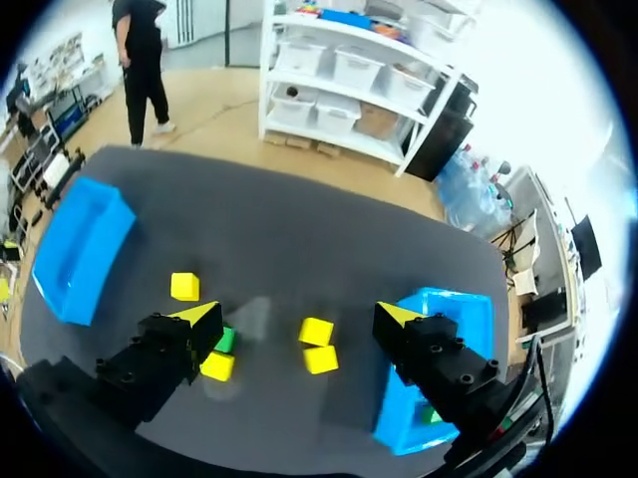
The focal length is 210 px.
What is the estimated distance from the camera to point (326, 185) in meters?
0.365

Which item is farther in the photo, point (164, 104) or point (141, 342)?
point (164, 104)

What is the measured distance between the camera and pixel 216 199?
31.7 centimetres

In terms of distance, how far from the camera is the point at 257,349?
0.226 meters

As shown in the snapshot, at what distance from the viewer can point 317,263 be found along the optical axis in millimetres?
294

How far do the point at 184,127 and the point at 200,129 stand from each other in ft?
0.586

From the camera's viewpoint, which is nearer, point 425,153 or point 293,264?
point 293,264

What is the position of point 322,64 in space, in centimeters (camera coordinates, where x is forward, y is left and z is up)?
(103.4, -10.1, 108.7)

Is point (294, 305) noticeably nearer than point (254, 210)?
Yes

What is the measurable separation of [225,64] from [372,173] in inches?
103.91

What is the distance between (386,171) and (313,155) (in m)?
0.580

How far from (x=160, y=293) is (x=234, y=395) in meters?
0.168

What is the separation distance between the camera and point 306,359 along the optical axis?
22.5cm

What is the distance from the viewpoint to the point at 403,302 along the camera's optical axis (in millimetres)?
261

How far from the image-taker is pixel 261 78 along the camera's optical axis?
3.436ft

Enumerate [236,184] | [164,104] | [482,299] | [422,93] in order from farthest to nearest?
[164,104], [422,93], [236,184], [482,299]

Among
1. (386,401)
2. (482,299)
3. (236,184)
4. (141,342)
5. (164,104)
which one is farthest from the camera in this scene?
(164,104)

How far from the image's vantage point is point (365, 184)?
55.75 inches

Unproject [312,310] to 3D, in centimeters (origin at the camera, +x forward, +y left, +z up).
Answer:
(26.1, -0.7, -10.0)

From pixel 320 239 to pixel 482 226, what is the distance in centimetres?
153.2

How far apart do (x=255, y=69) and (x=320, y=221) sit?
115.83 inches

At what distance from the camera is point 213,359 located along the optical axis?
0.602 feet

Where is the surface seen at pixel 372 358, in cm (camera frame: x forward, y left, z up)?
(23.7, -8.8, -17.0)
